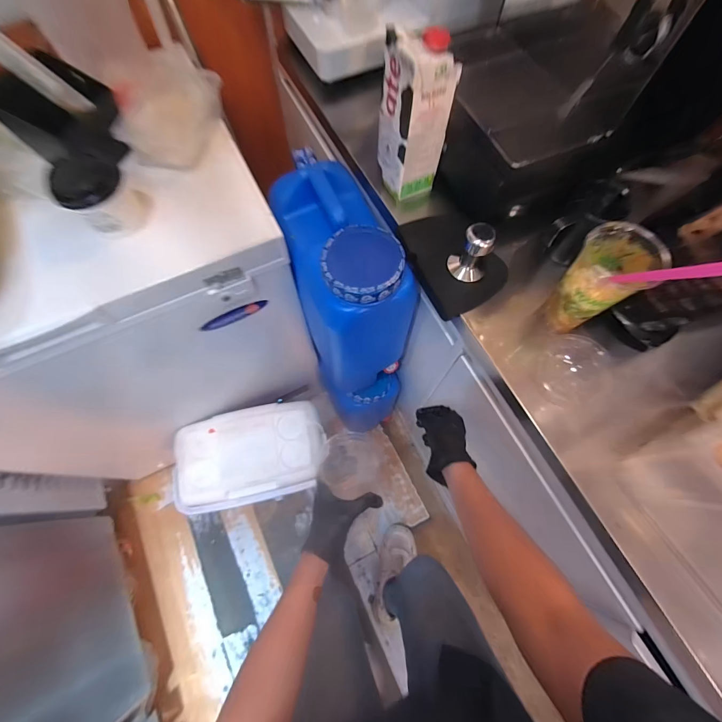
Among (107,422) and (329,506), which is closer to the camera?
(329,506)

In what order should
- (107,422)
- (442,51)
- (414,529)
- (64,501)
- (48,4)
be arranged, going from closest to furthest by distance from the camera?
(442,51)
(48,4)
(64,501)
(107,422)
(414,529)

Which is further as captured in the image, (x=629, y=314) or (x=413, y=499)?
(x=413, y=499)

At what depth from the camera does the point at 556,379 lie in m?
0.454

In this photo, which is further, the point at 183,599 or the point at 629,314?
the point at 183,599

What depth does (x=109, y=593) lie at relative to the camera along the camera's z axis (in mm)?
934

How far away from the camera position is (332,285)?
46.9 cm

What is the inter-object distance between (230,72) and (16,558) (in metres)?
1.122

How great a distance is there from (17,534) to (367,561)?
0.844 metres

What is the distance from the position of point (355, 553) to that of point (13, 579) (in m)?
0.800

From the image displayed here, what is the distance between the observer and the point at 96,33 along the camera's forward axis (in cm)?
51.4

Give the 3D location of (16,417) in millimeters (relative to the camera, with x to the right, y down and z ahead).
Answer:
(-724, 118, 718)

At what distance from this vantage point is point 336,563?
1.577 feet

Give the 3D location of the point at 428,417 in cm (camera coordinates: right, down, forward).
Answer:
(11.4, 9.5, 57.7)

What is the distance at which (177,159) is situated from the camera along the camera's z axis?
53.4cm

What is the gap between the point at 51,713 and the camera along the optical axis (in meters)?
0.793

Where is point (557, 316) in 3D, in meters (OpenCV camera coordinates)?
(0.261, -0.059, 0.454)

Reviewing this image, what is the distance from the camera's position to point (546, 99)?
531 millimetres

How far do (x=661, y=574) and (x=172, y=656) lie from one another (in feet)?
3.979

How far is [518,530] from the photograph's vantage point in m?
0.406

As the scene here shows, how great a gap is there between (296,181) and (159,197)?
0.684ft

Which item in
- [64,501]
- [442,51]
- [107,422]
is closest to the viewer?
[442,51]

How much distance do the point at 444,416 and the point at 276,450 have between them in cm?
49.8
